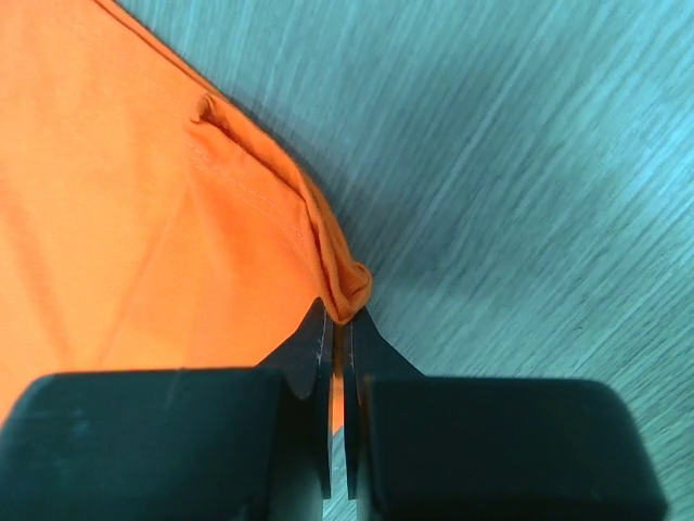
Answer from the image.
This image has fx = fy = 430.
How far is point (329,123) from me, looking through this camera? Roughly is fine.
~6 in.

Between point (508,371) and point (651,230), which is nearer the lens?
Point (651,230).

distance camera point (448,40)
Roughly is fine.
~5 in.

